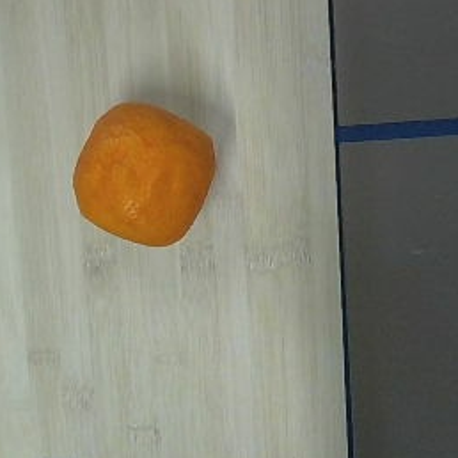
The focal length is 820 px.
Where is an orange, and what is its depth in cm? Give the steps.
Position in the image: (144, 173)
Edges: (117, 236), (170, 112)
Size in the image = √((170 − 117)² + (236 − 112)²) = 135 px
Physical size ≈ 6.9 cm
Distance from the camera = focal length × physical size ÷ size in the image = 820 × 6.9 ÷ 135 = 41.9 cm
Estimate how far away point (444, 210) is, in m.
0.489
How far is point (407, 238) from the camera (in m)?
0.492
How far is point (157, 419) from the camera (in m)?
0.499
